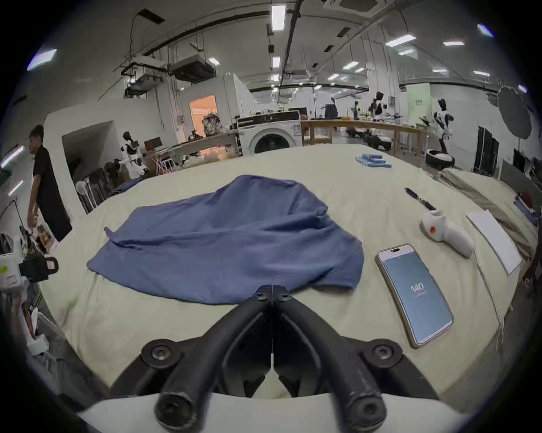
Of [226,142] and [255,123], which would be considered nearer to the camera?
[255,123]

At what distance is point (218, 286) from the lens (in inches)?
8.44

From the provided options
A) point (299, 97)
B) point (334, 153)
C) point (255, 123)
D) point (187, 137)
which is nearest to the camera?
point (334, 153)

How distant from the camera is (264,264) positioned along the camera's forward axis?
0.23 metres

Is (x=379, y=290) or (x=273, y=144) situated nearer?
(x=379, y=290)

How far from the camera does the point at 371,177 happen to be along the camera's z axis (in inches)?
17.71

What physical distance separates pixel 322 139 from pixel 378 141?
7.088 feet

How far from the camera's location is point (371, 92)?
4.19m

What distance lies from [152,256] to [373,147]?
4516 millimetres

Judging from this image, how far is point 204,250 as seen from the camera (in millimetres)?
280

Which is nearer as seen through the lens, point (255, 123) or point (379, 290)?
point (379, 290)

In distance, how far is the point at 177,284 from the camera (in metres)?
0.22

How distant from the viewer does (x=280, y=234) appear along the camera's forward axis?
268 millimetres

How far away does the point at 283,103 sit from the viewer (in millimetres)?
6875

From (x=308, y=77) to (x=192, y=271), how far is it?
9.47 m

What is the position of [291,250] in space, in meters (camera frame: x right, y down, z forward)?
(0.031, 0.051, 0.239)

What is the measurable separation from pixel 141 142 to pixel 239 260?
6.25 metres

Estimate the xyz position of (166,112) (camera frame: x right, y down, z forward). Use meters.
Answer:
(-3.950, -3.945, 4.345)

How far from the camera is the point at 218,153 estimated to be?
2061mm

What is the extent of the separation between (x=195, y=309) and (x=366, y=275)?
0.794 ft

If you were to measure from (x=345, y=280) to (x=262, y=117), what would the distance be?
1509 millimetres

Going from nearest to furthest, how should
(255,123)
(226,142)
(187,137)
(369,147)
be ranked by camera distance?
1. (369,147)
2. (255,123)
3. (226,142)
4. (187,137)

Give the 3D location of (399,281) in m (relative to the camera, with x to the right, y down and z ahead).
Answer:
(0.172, 0.086, 0.158)
